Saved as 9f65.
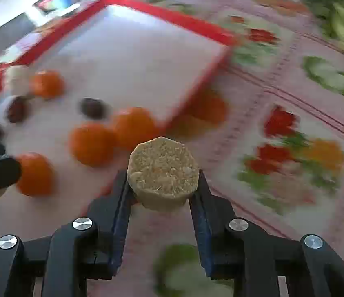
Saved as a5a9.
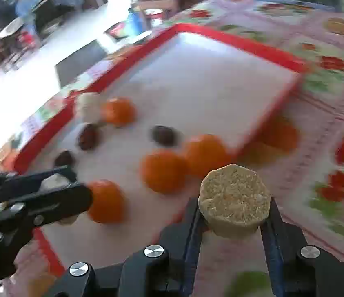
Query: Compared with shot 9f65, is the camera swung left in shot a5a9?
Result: yes
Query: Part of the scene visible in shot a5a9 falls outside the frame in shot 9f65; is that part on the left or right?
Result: left
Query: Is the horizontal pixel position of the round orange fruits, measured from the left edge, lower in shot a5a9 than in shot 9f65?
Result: no
